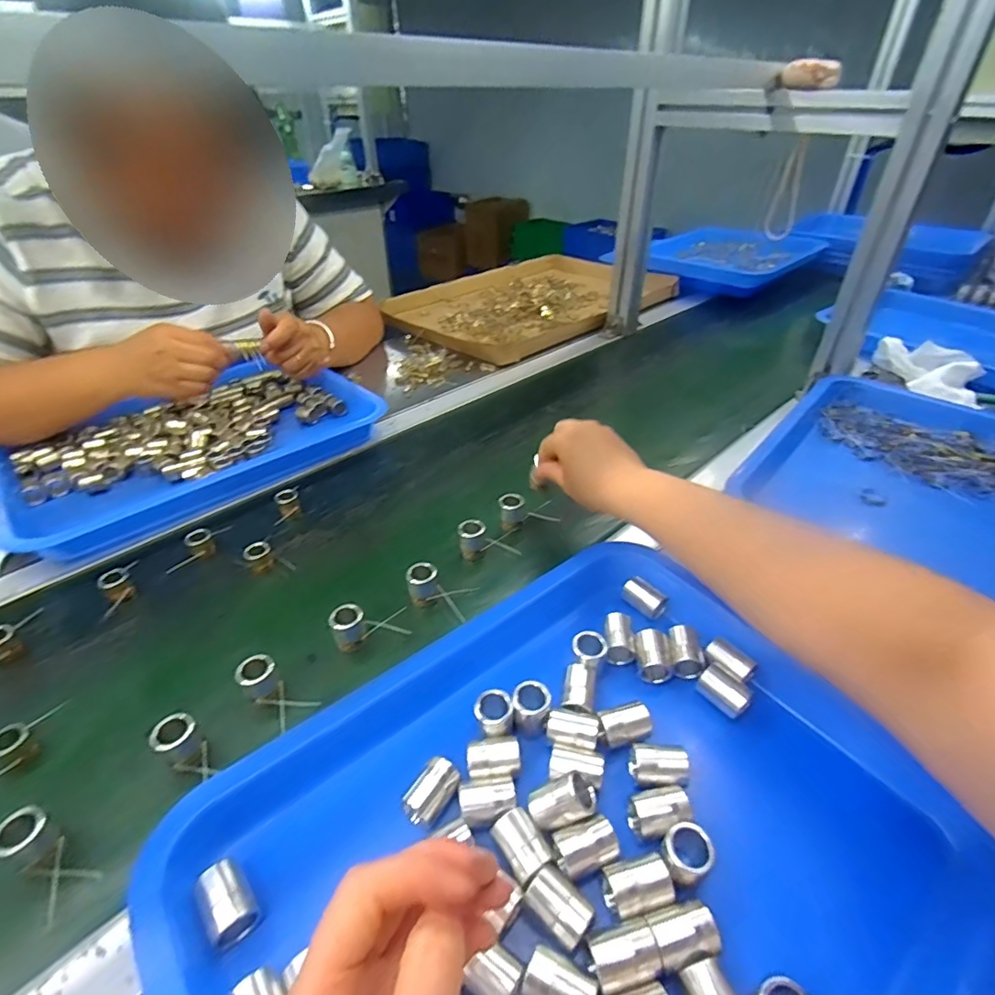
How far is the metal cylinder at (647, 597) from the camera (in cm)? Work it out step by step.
Endpoints: (624, 583), (663, 612)
Actual span ≈ 3.9 cm
Apparent span = √((663 − 624)² + (612 − 583)²) = 49 px
Focal length ≈ 530 px
Depth = focal length × actual span ÷ apparent span = 530 × 3.9 ÷ 49 = 42.2 cm
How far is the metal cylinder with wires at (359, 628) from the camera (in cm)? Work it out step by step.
Endpoints: (339, 650), (410, 630)
Actual span ≈ 5.6 cm
Apparent span = √((410 − 339)² + (650 − 630)²) = 74 px
Depth = focal length × actual span ÷ apparent span = 530 × 5.6 ÷ 74 = 40.1 cm
